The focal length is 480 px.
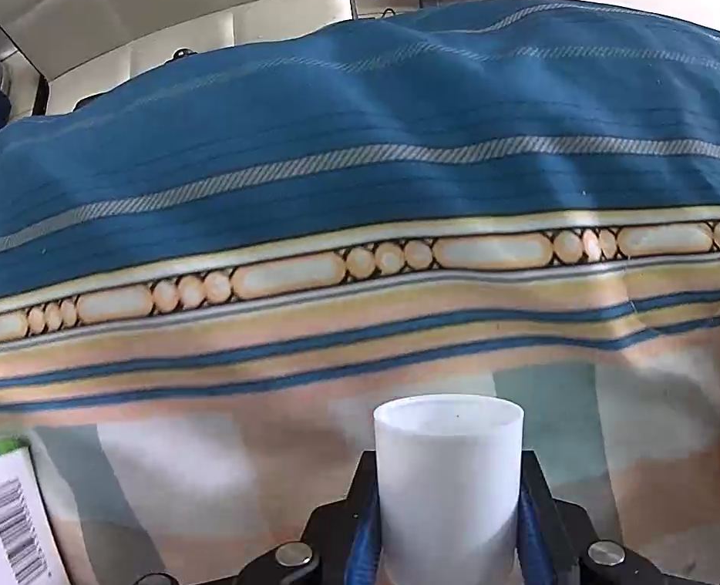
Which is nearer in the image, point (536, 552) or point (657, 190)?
point (536, 552)

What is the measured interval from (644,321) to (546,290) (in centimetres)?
3.0

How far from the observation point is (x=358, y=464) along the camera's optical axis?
0.110 m

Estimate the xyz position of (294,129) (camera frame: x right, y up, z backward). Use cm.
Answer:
(-1.8, 4.3, -12.0)

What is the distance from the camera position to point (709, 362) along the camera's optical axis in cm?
11.1

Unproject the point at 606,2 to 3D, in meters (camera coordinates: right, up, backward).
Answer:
(0.567, 0.752, -0.906)

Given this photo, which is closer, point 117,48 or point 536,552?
point 536,552

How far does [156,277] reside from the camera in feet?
0.404

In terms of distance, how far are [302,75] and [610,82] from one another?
87 millimetres

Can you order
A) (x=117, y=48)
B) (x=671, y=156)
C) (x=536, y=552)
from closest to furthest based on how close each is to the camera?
(x=536, y=552)
(x=671, y=156)
(x=117, y=48)

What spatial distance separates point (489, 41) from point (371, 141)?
49 mm

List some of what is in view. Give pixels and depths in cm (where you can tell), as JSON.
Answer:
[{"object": "barcode", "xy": [18, 533]}, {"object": "checked tablecloth", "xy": [635, 418], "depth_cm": 11.4}, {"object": "white plastic cup", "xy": [448, 472], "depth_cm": 8.2}]

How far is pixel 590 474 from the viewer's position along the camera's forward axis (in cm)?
11.6

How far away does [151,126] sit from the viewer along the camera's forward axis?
12.5 cm

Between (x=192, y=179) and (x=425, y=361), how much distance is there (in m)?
0.080

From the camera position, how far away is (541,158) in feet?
0.365

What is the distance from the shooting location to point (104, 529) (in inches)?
4.96

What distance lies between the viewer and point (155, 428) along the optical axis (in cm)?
12.5
